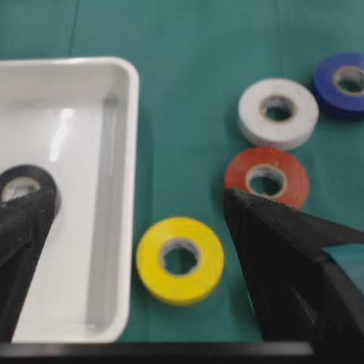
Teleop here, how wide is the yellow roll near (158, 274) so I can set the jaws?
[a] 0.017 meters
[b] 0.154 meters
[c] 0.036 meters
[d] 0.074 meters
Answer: d
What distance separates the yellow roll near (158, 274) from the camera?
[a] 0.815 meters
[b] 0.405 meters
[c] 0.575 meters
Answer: b
